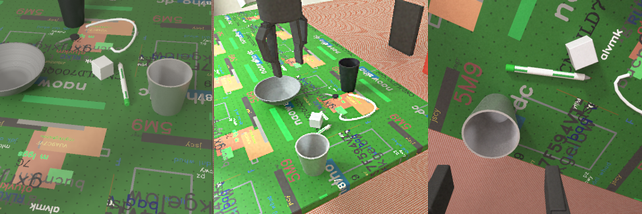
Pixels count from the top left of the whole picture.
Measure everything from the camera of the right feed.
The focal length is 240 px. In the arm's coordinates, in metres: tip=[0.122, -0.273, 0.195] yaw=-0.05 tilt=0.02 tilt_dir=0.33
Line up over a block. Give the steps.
Block: pixel (582, 52)
Where the gripper would land: (512, 65)
Offset right in the image: about 0.100 m
Offset up in the image: about 0.025 m
Image right, in the arm's axes = (cos(yaw), sin(yaw)) = (cos(-0.05), sin(-0.05)) = (0.999, -0.050)
Image up, in the arm's axes = (-sin(yaw), cos(yaw)) = (0.050, 0.999)
Move = offset right * image right + offset up * image up = 0.100 * (0.999, -0.050) + 0.025 * (0.050, 0.999) = (0.101, 0.020) m
Goal = tip + move = (0.122, -0.273) + (0.101, 0.020) = (0.223, -0.253) m
Distance to move = sqrt(0.101^2 + 0.020^2) = 0.103 m
Lined up before the move (within 0.02 m)? 0.103 >= 0.02, so no
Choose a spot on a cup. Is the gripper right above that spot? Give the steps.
Cup: pixel (492, 127)
Where the gripper would land: (512, 65)
Offset right in the image: about -0.037 m
Offset up in the image: about -0.105 m
Image right, in the arm's axes = (cos(yaw), sin(yaw)) = (cos(-0.05), sin(-0.05)) = (0.999, -0.050)
Image up, in the arm's axes = (-sin(yaw), cos(yaw)) = (0.050, 0.999)
Move = offset right * image right + offset up * image up = -0.037 * (0.999, -0.050) + (-0.105) * (0.050, 0.999) = (-0.042, -0.103) m
Goal = tip + move = (0.122, -0.273) + (-0.042, -0.103) = (0.080, -0.376) m
Distance to move = sqrt((-0.042)^2 + (-0.103)^2) = 0.111 m
Lined up (within 0.02 m)? 0.111 >= 0.02, so no
